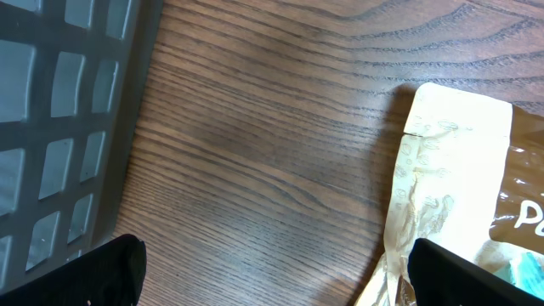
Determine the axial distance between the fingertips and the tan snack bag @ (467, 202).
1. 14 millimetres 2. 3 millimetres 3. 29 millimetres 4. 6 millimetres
3.

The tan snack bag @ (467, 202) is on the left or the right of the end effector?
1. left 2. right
2.

